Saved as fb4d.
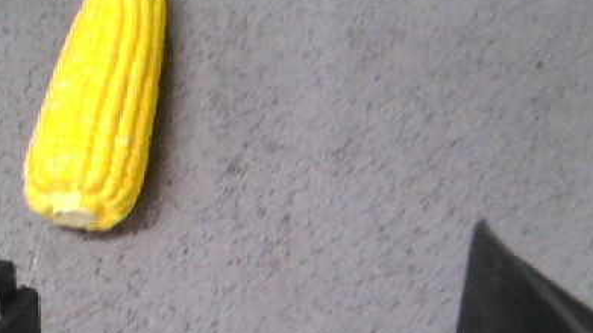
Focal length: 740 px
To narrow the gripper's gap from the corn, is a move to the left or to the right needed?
left
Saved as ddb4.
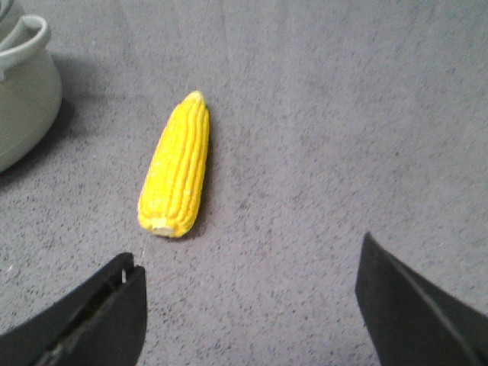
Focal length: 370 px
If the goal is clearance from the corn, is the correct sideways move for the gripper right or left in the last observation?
right
